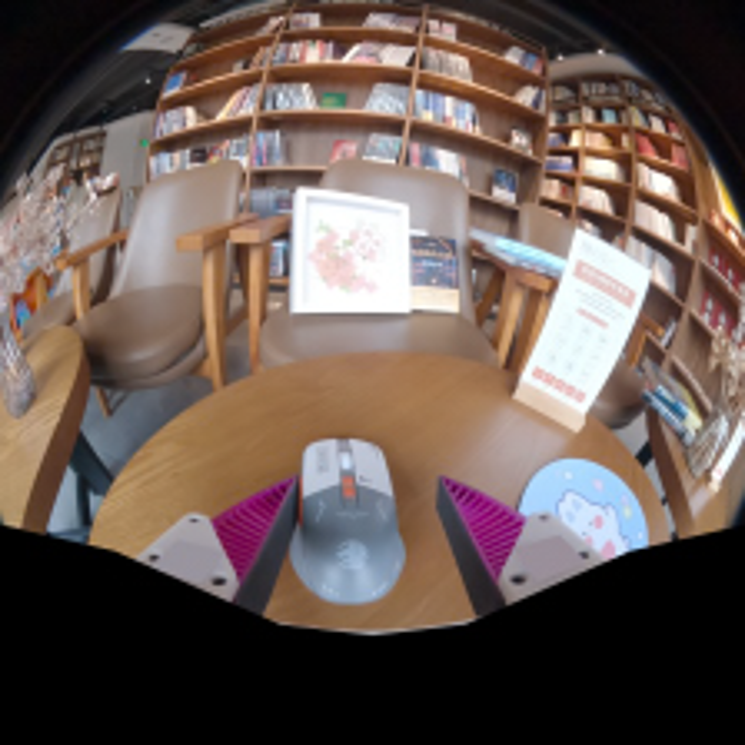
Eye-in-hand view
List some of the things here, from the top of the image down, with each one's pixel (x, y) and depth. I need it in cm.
dark blue book: [503, 181], 139.7 cm
brown leather armchair: [437, 204], 74.0 cm
white picture frame: [350, 254], 63.2 cm
dark blue book: [430, 261], 72.0 cm
white menu sign: [600, 297], 22.8 cm
brown leather armchair: [164, 314], 56.6 cm
brown leather armchair: [620, 400], 54.2 cm

